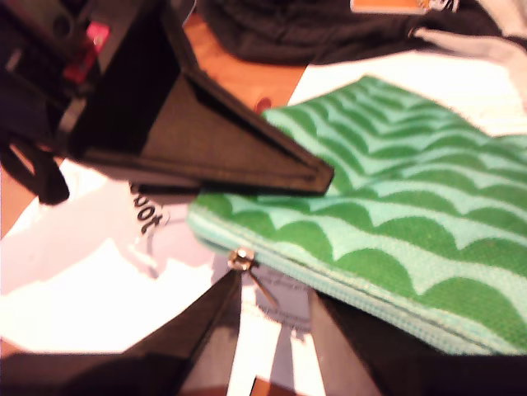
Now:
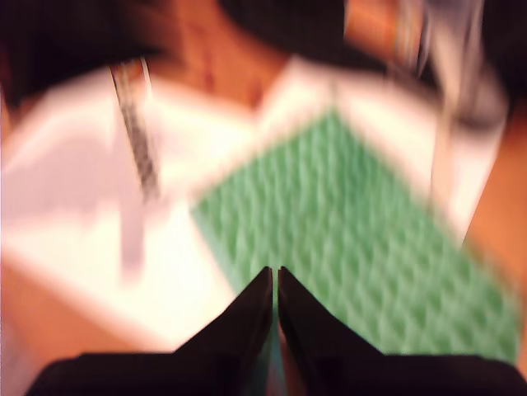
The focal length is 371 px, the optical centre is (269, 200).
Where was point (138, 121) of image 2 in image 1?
hidden
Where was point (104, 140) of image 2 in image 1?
hidden
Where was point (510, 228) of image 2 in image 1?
out of view
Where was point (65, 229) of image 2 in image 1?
[63, 270]
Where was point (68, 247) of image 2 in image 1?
[66, 289]
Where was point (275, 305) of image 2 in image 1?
on the gripper
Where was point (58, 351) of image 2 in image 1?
out of view
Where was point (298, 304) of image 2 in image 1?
on the gripper
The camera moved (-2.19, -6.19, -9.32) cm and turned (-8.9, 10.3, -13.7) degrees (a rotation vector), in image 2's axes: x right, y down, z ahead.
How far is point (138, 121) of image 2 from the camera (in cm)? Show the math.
Same point in image 1: hidden, so can't triangulate
Estimated depth ≈ 42.1 cm
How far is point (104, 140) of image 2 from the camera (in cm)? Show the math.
Same point in image 1: hidden, so can't triangulate
Estimated depth ≈ 40.9 cm
